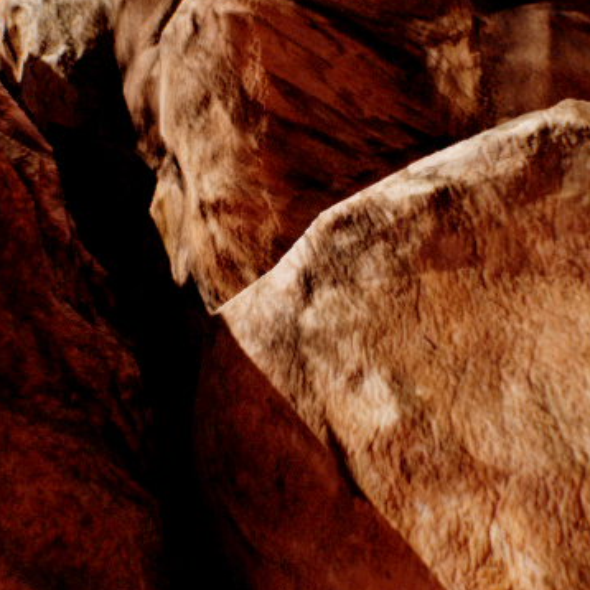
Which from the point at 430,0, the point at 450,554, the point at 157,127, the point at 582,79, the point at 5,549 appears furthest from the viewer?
the point at 157,127

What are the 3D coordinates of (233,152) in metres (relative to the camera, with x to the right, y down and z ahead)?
(-0.78, -1.81, 6.44)

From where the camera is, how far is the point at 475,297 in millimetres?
4194

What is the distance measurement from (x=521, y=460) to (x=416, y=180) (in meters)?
2.22

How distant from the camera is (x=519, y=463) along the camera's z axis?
12.7 feet

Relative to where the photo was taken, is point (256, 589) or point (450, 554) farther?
point (256, 589)

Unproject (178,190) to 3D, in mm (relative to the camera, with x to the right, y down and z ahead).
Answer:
(-1865, -1697, 8220)

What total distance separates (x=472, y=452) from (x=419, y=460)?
0.37 m

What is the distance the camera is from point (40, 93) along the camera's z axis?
407 inches

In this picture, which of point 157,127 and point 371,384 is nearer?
point 371,384

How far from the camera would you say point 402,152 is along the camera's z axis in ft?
23.2

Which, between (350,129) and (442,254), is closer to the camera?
(442,254)

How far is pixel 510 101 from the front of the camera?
7.37 metres

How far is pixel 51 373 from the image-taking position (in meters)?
4.93

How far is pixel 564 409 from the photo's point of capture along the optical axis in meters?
3.95

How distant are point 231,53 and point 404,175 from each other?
10.7 feet

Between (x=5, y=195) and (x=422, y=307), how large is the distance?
3842mm

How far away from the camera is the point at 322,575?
13.8ft

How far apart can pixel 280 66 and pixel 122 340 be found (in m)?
4.84

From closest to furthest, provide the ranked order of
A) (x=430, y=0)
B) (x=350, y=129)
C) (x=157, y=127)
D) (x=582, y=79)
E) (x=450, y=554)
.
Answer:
(x=450, y=554)
(x=350, y=129)
(x=582, y=79)
(x=430, y=0)
(x=157, y=127)

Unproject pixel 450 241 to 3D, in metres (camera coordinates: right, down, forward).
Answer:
(1.23, -0.45, 4.21)

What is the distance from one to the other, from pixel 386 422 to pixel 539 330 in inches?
52.6

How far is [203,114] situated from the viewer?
670cm
